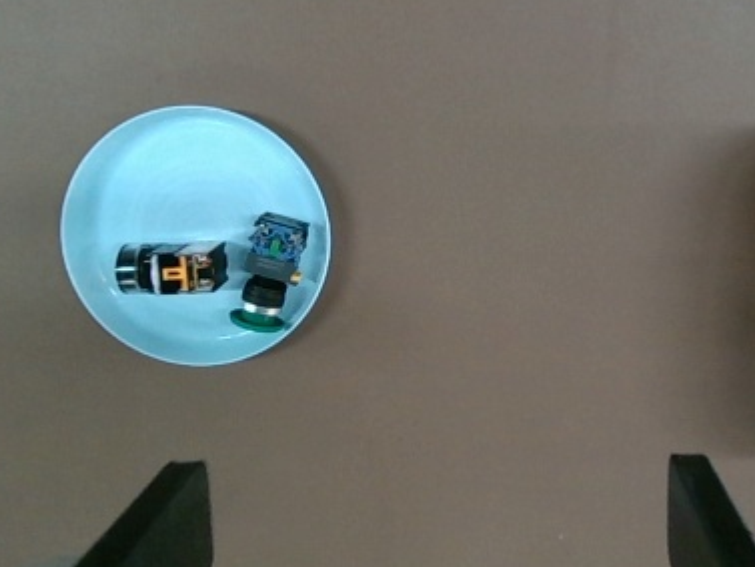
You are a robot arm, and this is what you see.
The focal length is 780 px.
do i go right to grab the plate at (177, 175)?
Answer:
Nope.
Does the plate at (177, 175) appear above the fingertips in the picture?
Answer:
Yep.
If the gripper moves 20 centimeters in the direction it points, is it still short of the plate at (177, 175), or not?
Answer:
Yep.
